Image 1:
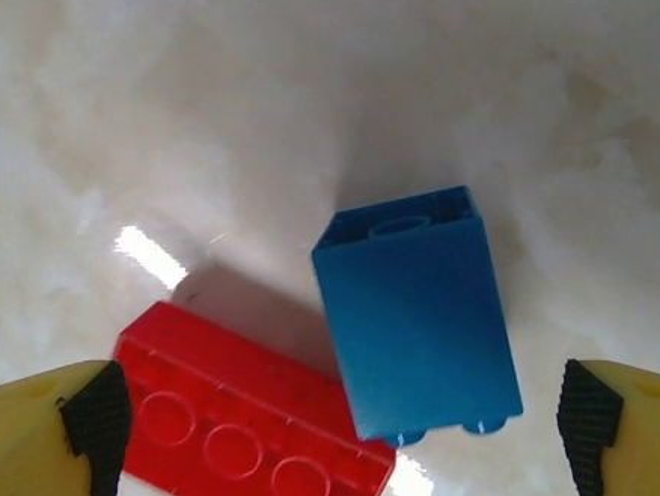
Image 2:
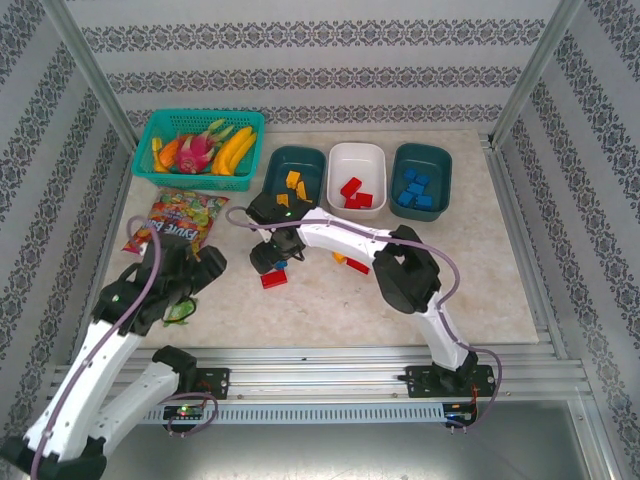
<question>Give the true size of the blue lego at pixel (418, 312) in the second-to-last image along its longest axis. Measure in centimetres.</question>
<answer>4.9 cm</answer>
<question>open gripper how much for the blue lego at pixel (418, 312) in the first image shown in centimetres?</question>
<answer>3.1 cm</answer>
